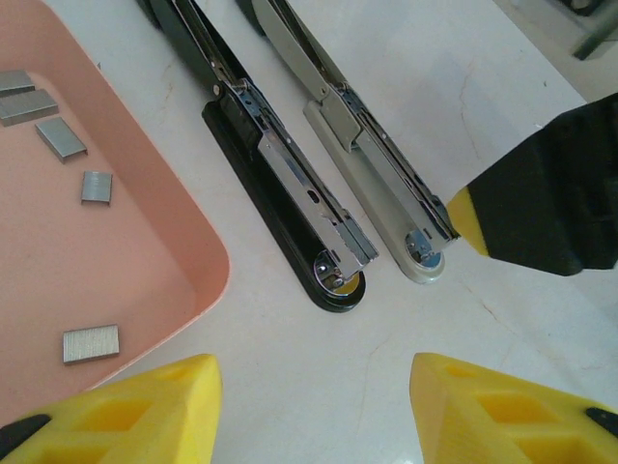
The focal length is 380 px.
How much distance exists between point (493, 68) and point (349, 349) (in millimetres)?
416

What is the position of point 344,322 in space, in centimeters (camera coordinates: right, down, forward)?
(1.9, 5.0, 21.0)

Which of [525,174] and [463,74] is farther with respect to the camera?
[463,74]

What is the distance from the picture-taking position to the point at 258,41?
11.80 inches

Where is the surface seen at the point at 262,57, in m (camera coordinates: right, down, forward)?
(-0.037, -0.134, 0.292)

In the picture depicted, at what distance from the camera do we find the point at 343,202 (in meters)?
0.252

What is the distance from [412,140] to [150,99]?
204 millimetres

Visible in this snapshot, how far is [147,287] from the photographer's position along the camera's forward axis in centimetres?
17.5

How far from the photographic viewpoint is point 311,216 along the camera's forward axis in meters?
0.203

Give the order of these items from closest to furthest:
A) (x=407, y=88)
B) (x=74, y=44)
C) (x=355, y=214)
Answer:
(x=74, y=44) < (x=355, y=214) < (x=407, y=88)

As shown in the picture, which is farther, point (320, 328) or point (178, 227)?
point (320, 328)

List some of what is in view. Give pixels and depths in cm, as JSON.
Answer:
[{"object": "salmon-pink box", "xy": [116, 261], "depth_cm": 17.6}]

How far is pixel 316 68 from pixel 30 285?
21.2 centimetres

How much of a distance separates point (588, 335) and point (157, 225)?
0.317 meters

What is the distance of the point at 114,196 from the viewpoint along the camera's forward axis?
189 millimetres

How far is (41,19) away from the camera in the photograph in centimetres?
17.6

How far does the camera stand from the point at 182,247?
17.6 centimetres

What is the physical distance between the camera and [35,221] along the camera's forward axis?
0.557 ft
